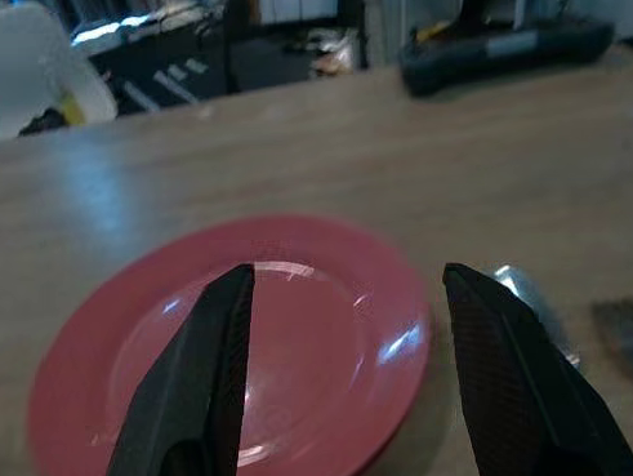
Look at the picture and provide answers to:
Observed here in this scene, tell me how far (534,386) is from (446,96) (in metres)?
0.466

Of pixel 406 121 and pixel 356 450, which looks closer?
pixel 356 450

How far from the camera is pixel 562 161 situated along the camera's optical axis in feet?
1.222

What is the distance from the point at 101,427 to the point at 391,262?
0.554 feet

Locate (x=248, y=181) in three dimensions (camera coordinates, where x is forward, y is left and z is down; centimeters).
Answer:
(43.6, 5.8, -5.0)

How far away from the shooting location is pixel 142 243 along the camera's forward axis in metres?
0.387

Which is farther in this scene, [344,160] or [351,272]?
[344,160]

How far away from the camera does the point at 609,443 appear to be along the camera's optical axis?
0.221 feet

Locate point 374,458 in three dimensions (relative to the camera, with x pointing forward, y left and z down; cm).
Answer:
(19.9, -2.2, 8.2)

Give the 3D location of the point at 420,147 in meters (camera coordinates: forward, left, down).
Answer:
(0.429, -0.087, -0.076)

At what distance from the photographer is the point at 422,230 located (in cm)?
33.6

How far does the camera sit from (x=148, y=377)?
0.243ft

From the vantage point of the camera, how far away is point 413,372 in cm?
22.6

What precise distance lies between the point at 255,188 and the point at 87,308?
169mm

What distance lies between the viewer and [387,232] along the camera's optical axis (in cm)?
33.9

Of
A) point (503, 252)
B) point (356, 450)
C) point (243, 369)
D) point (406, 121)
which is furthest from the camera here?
point (406, 121)

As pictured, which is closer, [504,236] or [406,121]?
[504,236]

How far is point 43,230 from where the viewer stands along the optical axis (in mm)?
430

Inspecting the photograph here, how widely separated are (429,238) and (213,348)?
0.265 meters

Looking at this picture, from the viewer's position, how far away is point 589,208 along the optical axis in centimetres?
32.4

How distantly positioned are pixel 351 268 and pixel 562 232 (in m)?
0.126

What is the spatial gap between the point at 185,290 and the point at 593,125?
0.333m

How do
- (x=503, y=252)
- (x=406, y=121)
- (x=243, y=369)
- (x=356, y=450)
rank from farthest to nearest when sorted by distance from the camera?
(x=406, y=121) → (x=503, y=252) → (x=356, y=450) → (x=243, y=369)
